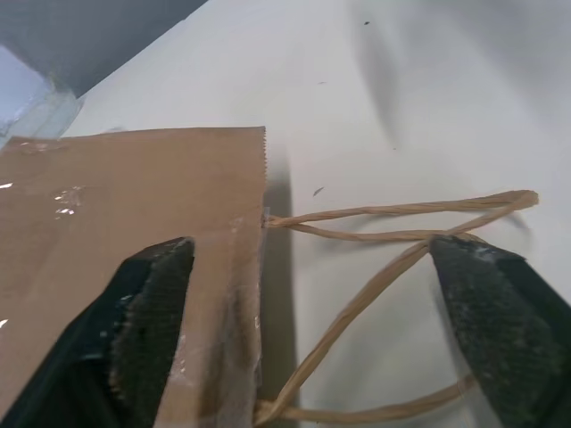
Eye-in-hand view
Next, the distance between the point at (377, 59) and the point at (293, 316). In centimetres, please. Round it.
approx. 17 centimetres
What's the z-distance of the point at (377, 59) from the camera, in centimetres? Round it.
approx. 22 centimetres
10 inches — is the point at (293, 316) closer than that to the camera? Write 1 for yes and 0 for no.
1
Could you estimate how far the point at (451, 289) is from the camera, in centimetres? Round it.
approx. 9 centimetres
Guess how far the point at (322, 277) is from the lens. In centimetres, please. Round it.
approx. 15 centimetres
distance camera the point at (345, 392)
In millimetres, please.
approx. 116 millimetres
